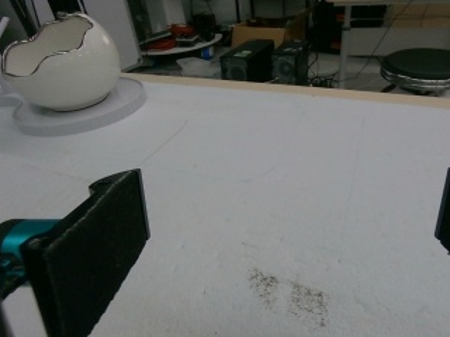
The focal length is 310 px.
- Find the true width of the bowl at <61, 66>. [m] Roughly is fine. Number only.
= 0.12
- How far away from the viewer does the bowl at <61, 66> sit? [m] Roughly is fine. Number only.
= 0.34
